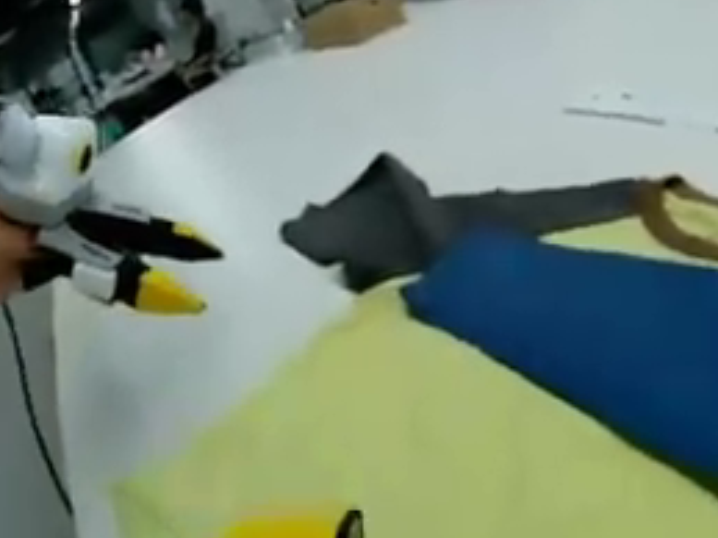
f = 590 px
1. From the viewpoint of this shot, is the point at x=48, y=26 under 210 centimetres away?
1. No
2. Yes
1
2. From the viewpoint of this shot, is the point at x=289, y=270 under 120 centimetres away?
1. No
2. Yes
2
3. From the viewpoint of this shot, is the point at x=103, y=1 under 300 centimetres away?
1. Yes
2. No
2
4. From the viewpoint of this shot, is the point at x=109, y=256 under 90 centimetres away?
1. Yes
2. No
1
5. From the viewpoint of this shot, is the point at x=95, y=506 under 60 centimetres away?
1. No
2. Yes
2
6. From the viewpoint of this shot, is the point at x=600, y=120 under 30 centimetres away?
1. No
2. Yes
1
